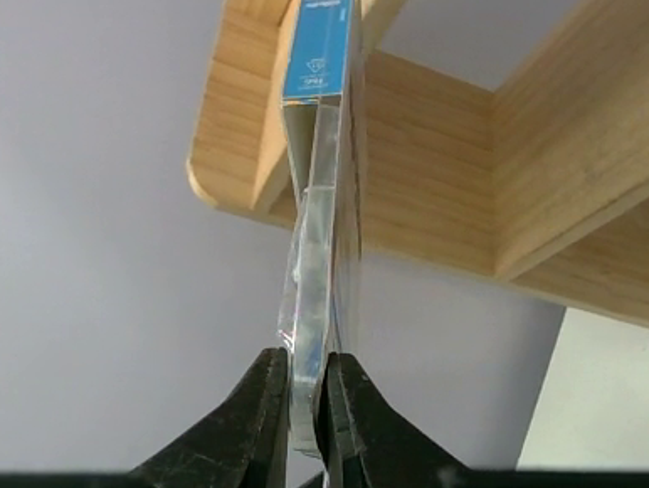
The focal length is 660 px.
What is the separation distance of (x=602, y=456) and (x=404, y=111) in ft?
1.329

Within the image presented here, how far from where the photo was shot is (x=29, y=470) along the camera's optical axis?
2.245ft

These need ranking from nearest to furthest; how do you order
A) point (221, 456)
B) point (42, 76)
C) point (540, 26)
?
point (221, 456), point (42, 76), point (540, 26)

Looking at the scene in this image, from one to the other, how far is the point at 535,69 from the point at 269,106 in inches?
9.18

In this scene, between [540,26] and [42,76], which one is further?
[540,26]

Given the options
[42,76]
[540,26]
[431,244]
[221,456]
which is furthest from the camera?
[540,26]

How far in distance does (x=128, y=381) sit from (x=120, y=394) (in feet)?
0.056

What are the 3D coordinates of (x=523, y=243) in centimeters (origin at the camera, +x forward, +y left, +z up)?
(52.8, -15.7, 0.0)

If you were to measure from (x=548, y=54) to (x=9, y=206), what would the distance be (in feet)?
1.729

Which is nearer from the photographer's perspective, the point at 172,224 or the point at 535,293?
the point at 535,293

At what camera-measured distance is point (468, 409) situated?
32.27 inches

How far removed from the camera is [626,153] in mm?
440

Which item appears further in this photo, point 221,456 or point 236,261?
point 236,261

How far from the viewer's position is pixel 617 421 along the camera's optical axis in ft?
2.194

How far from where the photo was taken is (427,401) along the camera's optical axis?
0.803 meters

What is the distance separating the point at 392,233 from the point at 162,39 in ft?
1.079

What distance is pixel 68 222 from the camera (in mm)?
672

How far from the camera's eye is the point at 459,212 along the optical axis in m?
0.571

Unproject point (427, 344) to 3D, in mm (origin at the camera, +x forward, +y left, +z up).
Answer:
(794, -124, -120)

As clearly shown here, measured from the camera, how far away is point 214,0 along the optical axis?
68.7 cm

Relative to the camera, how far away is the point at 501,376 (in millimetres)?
827

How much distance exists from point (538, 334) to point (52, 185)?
1.955ft

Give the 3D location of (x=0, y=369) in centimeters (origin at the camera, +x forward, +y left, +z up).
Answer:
(66.9, 33.4, -12.9)
